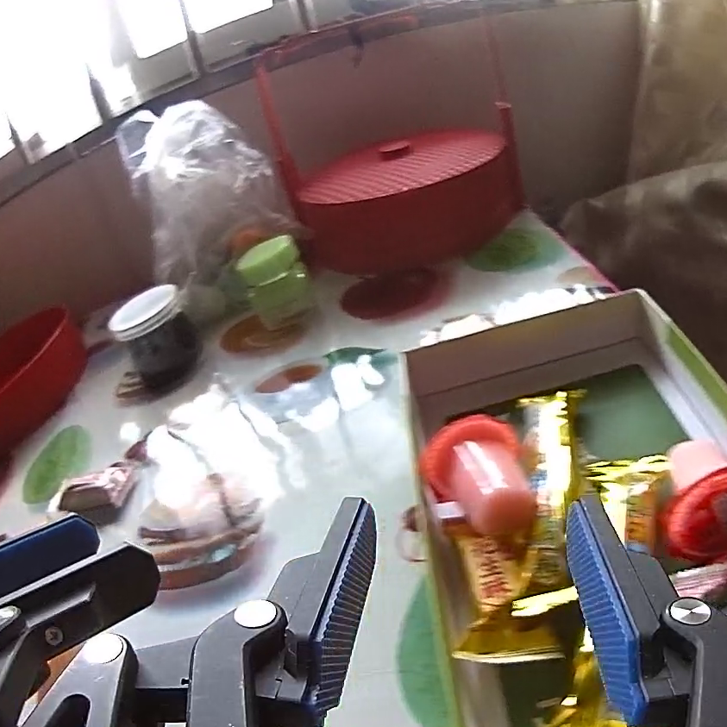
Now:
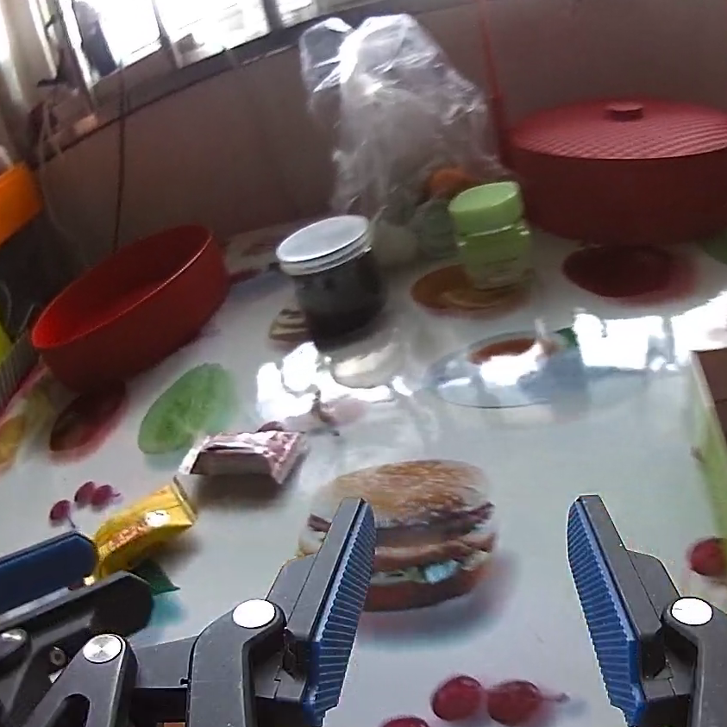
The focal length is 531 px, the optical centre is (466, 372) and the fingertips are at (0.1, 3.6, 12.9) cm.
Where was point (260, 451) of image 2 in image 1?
[101, 484]
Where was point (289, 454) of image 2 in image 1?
[124, 484]
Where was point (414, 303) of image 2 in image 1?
[222, 351]
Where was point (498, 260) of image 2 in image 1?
[281, 303]
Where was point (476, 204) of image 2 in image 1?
[257, 259]
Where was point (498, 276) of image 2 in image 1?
[281, 317]
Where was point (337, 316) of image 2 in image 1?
[163, 372]
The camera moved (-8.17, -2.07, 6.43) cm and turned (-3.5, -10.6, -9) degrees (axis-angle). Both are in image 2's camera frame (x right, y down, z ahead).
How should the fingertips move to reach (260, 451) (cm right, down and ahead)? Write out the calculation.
Match in image 1: (101, 484)
Lens distortion: too large to triangulate
Depth by eye ≈ 26.3 cm
Right of the camera ≈ -10.8 cm
Down from the camera ≈ 4.2 cm
Offset = (right, down, depth) − fingertips = (-10.8, 4.2, 26.3) − (0.1, 3.6, 12.9) = (-10.9, 0.6, 13.4) cm
Would closing now pinch that exact spot? no
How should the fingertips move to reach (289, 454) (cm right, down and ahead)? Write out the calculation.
Match in image 1: (124, 484)
Lens distortion: too large to triangulate
Depth by eye ≈ 27.0 cm
Right of the camera ≈ -9.4 cm
Down from the camera ≈ 4.4 cm
Offset = (right, down, depth) − fingertips = (-9.4, 4.4, 27.0) − (0.1, 3.6, 12.9) = (-9.5, 0.8, 14.1) cm
Would closing now pinch that exact spot? no
